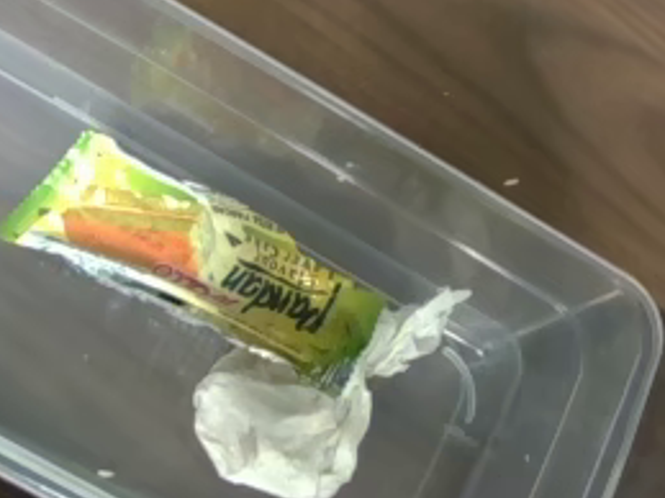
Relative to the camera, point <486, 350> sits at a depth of 333 mm.
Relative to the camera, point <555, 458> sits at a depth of 256 mm.
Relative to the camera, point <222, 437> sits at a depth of 283 mm.
